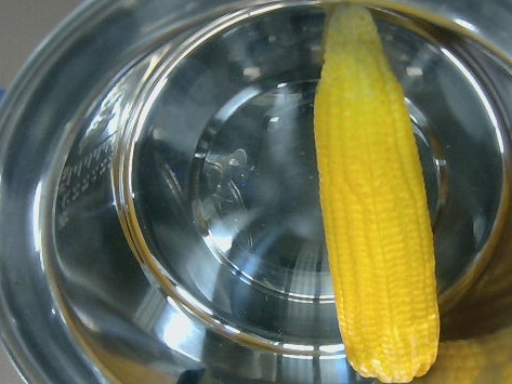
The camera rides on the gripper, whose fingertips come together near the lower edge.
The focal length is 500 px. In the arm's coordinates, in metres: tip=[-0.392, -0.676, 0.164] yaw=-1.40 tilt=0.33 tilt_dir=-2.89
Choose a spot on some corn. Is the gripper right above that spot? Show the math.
Corn: pixel (378, 232)
Spot straight below the gripper: (342, 257)
Gap right in the image ~ 0.016 m
Gap up in the image ~ 0.015 m
Image right, in the arm's axes = (cos(yaw), sin(yaw)) = (cos(-1.40), sin(-1.40)) = (0.170, -0.985)
Image up, in the arm's axes = (-sin(yaw), cos(yaw)) = (0.985, 0.170)
Move = gap right * image right + gap up * image up = 0.016 * (0.170, -0.985) + 0.015 * (0.985, 0.170) = (0.017, -0.013) m
Goal = tip + move = (-0.392, -0.676) + (0.017, -0.013) = (-0.375, -0.689) m
Length of the move = sqrt(0.017**2 + (-0.013)**2) = 0.021 m
Lined up (within 0.02 m)? 0.021 >= 0.02, so no
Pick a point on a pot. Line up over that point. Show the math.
Pot: pixel (149, 240)
Spot straight below the gripper: (342, 257)
Gap right in the image ~ -0.097 m
Gap up in the image ~ -0.008 m (as if seen from straight overhead; perspective puts the point's pixel above the landing spot)
Image right, in the arm's axes = (cos(yaw), sin(yaw)) = (cos(-1.40), sin(-1.40)) = (0.170, -0.985)
Image up, in the arm's axes = (-sin(yaw), cos(yaw)) = (0.985, 0.170)
Move = gap right * image right + gap up * image up = -0.097 * (0.170, -0.985) + (-0.008) * (0.985, 0.170) = (-0.024, 0.094) m
Goal = tip + move = (-0.392, -0.676) + (-0.024, 0.094) = (-0.416, -0.582) m
Length of the move = sqrt((-0.024)**2 + 0.094**2) = 0.097 m
Lined up already (within 0.02 m)? 0.097 >= 0.02, so no
